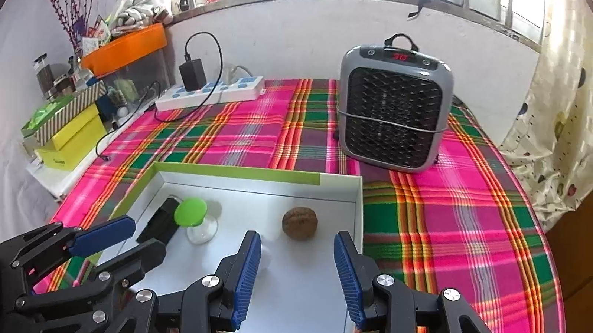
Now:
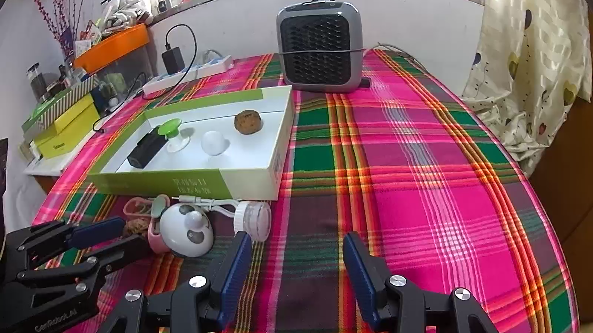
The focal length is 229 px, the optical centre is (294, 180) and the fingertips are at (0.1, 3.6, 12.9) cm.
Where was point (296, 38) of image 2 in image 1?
[368, 98]
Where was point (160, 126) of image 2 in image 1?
[179, 203]
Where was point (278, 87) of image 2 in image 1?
[342, 174]
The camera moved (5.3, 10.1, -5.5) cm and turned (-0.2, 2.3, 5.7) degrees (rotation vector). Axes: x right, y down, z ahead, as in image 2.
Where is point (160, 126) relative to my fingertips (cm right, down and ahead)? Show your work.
Same point in image 1: (179, 203)
Lens distortion: too large to triangulate
Estimated depth ≈ 24.3 cm
Right of the camera ≈ -16.6 cm
Down from the camera ≈ -6.7 cm
From the fingertips = (right, down, depth) - fingertips = (-16.6, -6.7, 24.3) - (0.1, 3.6, 12.9) = (-16.7, -10.3, 11.4) cm
Would closing now pinch that exact spot? no
